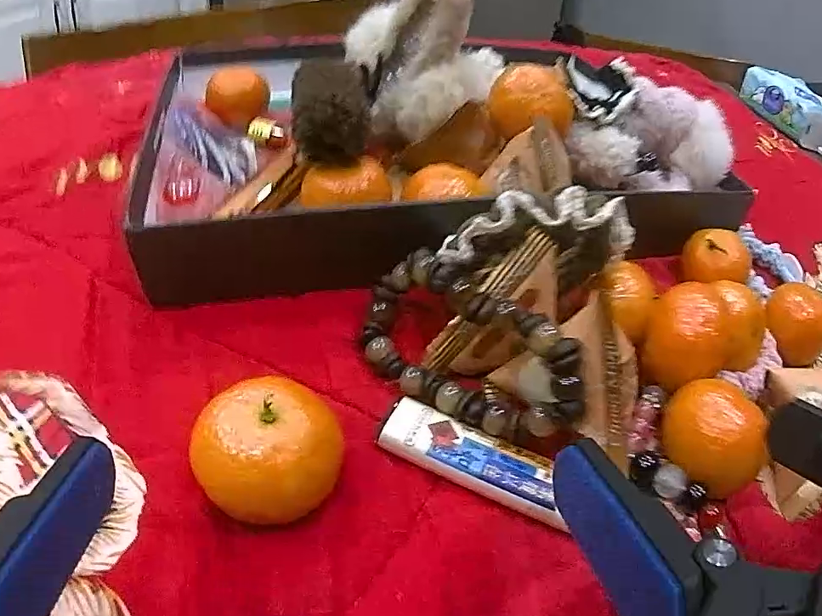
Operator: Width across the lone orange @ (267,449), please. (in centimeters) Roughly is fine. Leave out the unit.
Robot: 4
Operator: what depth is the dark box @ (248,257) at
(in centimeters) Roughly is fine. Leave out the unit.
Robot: 19
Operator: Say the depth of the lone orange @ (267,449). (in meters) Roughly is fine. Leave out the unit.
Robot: 0.12
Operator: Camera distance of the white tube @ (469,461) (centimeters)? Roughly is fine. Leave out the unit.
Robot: 14
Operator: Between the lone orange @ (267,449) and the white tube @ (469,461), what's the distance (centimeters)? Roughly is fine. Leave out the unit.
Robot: 6
